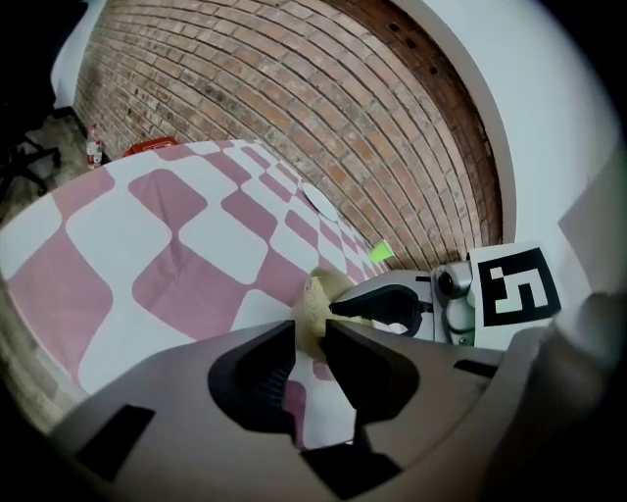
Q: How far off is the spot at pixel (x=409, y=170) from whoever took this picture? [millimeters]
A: I'd say 454mm.
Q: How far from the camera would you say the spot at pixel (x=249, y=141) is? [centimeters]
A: The camera is 36.0cm from the spot at pixel (x=249, y=141).
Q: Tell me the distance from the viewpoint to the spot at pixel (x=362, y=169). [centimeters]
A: 47.4cm.
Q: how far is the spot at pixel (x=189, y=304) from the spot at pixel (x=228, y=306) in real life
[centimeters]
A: Around 3.3cm.
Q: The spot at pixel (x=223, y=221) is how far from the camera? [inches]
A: Estimated at 6.4in.
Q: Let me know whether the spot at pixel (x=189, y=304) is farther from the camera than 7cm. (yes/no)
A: Yes
